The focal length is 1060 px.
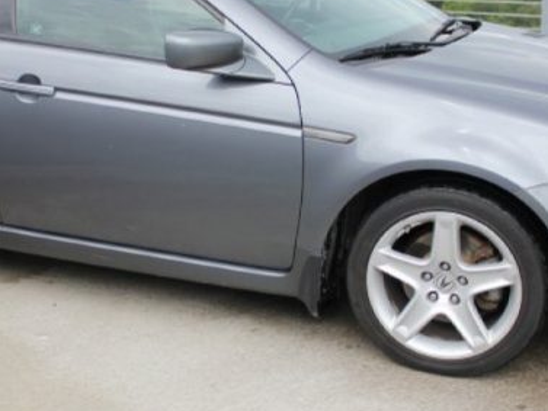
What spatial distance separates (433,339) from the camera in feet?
12.2

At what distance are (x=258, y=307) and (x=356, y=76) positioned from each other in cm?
111

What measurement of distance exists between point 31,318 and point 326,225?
1.32 m

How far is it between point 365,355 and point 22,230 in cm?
152

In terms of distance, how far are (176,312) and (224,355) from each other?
17.6 inches

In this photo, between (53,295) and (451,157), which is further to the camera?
(53,295)

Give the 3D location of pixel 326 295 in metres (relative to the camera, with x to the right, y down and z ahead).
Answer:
(0.19, 0.34, 3.94)

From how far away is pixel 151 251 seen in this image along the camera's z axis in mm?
4092

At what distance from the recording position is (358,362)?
3.82m

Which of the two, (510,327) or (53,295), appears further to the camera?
(53,295)

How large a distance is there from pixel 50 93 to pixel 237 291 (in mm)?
1144

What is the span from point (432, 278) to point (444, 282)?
0.04 m

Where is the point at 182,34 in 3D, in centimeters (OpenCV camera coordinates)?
(-32, -60, 371)

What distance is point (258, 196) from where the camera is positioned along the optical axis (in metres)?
3.80

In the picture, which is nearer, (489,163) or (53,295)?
(489,163)

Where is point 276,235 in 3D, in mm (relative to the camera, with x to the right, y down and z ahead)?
(10, 111, 3826)

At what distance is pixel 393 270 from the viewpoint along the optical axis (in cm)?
367

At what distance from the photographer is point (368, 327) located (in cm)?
378

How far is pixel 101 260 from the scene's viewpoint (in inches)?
166

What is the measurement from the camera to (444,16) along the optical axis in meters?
4.81

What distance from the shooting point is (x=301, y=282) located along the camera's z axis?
12.7 feet
